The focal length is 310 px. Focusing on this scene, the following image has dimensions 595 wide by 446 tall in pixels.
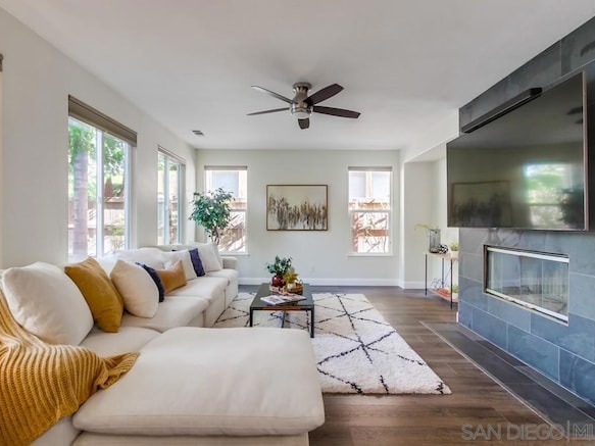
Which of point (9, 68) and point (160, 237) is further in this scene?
point (160, 237)

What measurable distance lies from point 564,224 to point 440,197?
3.23 metres

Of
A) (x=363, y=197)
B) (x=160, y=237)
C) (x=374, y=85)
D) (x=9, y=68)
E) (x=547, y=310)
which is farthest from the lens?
(x=363, y=197)

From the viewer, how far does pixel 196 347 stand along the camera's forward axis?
171 cm

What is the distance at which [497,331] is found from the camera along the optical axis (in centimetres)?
299

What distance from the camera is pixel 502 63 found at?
8.41 ft

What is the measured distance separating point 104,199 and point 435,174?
15.9ft

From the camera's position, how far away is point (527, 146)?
2338 mm

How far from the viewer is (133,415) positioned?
1.21 metres

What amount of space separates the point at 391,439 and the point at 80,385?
1.57m

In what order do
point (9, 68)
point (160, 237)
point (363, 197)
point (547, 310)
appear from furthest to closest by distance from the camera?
point (363, 197), point (160, 237), point (547, 310), point (9, 68)

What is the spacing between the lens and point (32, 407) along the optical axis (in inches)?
44.4

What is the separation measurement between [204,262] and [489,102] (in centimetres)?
365

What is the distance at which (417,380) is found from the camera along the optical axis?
7.57 feet

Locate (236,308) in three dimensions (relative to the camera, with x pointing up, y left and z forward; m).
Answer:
(-1.10, 0.79, 4.01)

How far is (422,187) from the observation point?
17.8 feet

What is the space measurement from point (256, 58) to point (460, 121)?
2.44m

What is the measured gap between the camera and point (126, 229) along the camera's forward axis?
3.52m

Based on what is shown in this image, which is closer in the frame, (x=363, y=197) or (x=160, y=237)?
(x=160, y=237)

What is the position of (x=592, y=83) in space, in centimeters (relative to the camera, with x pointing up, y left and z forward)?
(88, -185, 201)

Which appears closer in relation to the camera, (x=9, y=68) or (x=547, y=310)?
(x=9, y=68)

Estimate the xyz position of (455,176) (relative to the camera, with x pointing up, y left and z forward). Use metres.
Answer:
(0.49, -1.63, 3.27)

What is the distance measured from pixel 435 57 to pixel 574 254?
174cm
